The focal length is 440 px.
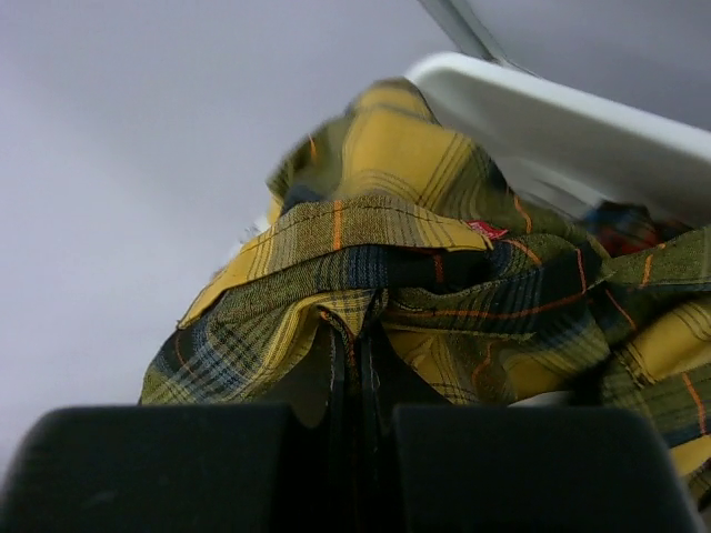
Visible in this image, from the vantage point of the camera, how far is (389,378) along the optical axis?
0.304 ft

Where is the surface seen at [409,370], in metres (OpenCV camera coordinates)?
(0.011, 0.022, 0.098)

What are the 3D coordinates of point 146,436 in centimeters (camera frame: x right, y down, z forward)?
(-1.7, 1.3, 3.3)

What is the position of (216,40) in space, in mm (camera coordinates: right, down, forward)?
(-129, -207, 386)

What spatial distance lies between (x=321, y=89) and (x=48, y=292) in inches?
14.32

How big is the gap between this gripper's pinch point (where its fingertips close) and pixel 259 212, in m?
0.415

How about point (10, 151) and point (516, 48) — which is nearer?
point (10, 151)

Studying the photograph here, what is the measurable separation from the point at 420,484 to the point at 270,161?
0.498 metres

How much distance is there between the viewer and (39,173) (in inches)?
14.98

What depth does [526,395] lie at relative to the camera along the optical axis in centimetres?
15.6

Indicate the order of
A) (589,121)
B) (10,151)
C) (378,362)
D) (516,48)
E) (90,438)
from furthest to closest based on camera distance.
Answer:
(516,48) > (10,151) > (589,121) > (378,362) > (90,438)

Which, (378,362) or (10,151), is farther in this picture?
(10,151)

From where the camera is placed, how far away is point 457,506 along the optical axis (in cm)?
3.0

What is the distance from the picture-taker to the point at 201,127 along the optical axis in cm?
43.0

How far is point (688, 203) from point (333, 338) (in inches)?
10.87

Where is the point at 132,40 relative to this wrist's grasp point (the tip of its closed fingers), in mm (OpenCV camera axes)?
(-185, -209, 204)

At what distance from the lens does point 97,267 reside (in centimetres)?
46.7

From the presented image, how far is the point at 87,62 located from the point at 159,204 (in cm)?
14.9

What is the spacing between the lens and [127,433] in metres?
0.033

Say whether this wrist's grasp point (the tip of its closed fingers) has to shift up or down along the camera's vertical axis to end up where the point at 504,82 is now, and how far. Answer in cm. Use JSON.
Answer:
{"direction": "up", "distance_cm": 15.0}

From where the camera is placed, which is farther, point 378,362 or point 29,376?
point 29,376

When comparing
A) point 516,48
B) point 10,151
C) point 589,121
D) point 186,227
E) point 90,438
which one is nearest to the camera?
point 90,438

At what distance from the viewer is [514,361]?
0.149m

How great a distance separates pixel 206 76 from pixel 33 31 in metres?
0.128

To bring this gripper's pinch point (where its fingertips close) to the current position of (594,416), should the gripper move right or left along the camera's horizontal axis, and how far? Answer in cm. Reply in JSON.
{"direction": "right", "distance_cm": 2.0}

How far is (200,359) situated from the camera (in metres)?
0.124

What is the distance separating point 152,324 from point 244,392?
0.504m
